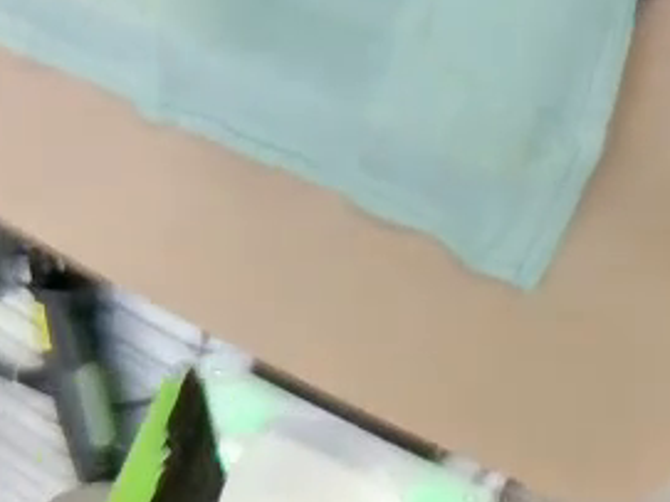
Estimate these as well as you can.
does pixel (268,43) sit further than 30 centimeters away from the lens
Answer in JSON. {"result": true}
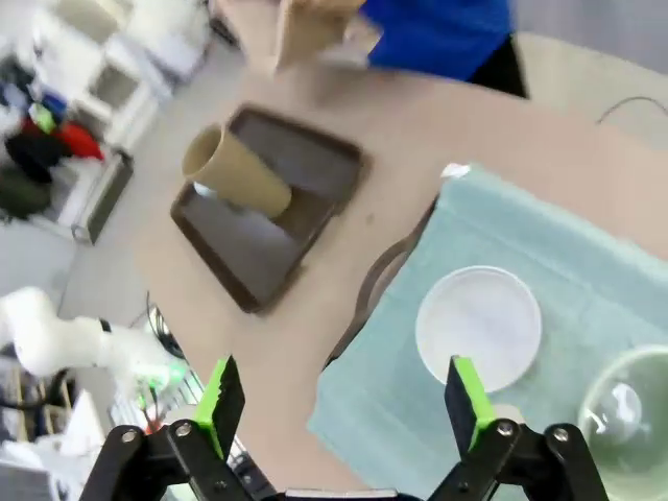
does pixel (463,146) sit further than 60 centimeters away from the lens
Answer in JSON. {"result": false}
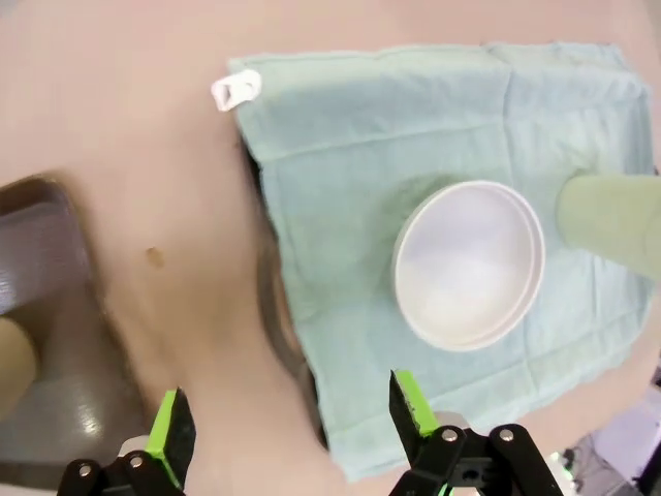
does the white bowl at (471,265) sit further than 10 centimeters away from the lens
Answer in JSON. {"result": true}
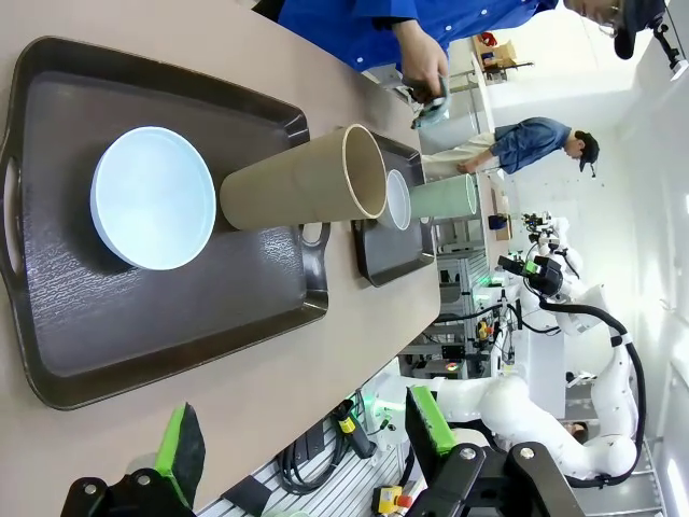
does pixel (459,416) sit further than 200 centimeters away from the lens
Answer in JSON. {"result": false}
